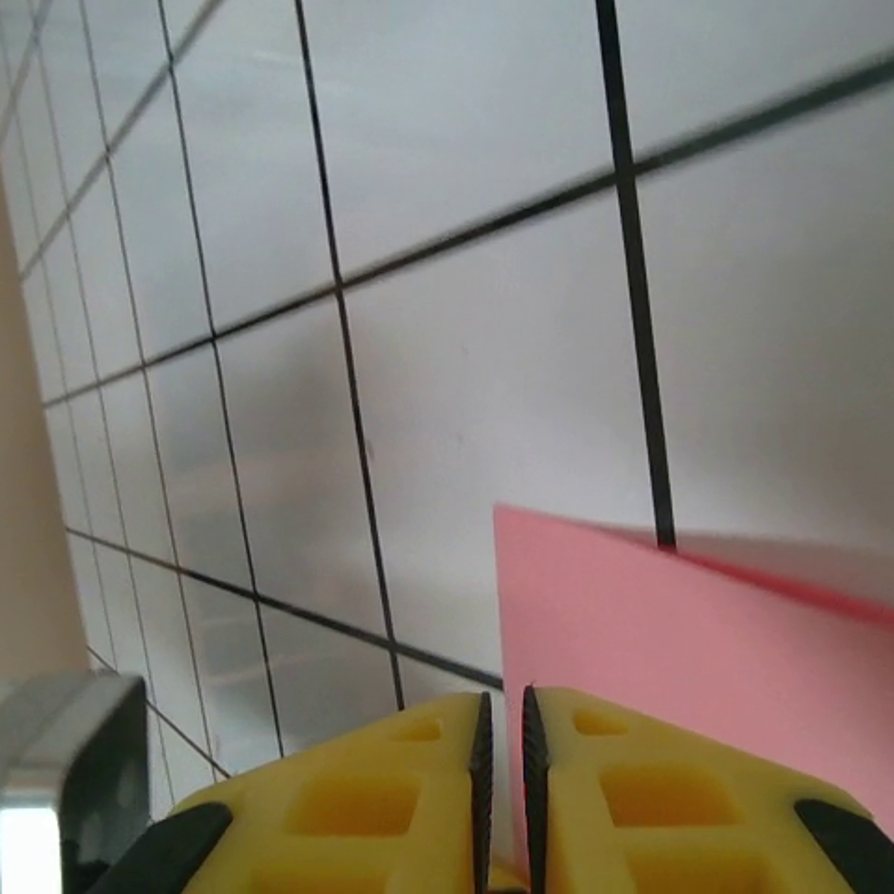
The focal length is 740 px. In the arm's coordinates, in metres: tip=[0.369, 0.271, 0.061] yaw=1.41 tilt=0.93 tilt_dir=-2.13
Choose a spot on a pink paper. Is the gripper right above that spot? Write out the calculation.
Pink paper: pixel (826, 684)
Where the gripper would land: (719, 634)
Gap right in the picture ~ 0.019 m
Gap up in the picture ~ -0.003 m
Picture right, in the arm's axes = (cos(yaw), sin(yaw)) = (cos(1.41), sin(1.41)) = (0.160, 0.987)
Picture up, in the arm's axes = (-sin(yaw), cos(yaw)) = (-0.987, 0.160)
Move = gap right * picture right + gap up * picture up = 0.019 * (0.160, 0.987) + (-0.003) * (-0.987, 0.160) = (0.006, 0.018) m
Target = tip + move = (0.369, 0.271) + (0.006, 0.018) = (0.375, 0.289) m
Length of the move = sqrt(0.006**2 + 0.018**2) = 0.019 m
Lined up (within 0.02 m)? 0.019 < 0.02, so yes
